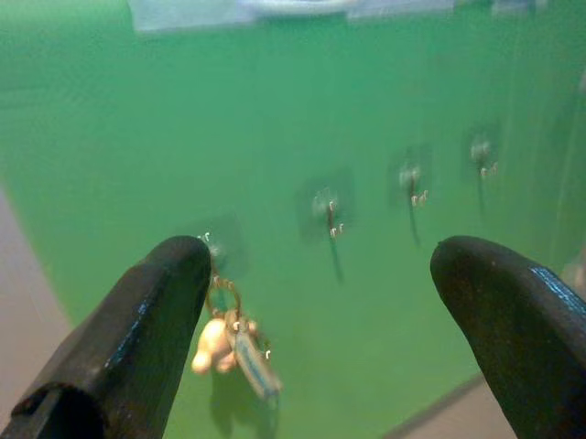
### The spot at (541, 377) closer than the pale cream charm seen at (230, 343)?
yes

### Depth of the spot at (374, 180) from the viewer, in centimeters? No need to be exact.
32 centimeters

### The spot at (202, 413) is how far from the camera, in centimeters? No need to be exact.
32 centimeters

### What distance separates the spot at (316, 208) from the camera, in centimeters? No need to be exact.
30 centimeters

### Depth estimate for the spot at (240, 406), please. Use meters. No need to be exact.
0.33 meters

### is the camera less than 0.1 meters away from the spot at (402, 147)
no

